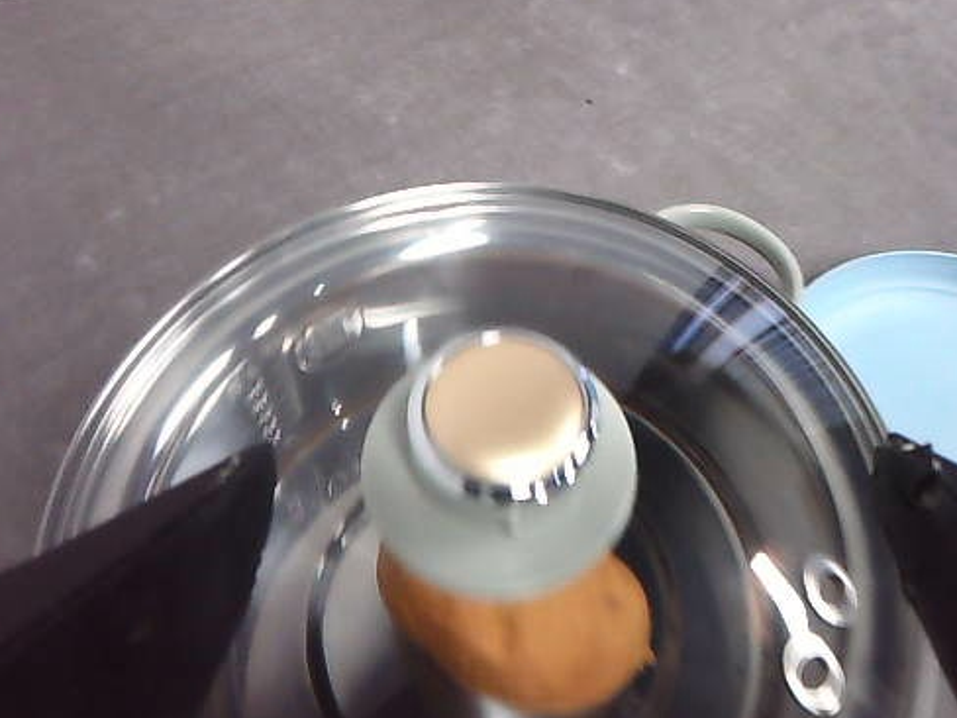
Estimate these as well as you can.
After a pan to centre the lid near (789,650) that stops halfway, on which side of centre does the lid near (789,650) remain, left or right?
Right.

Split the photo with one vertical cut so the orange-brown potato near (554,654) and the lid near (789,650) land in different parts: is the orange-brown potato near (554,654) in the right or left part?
Left.

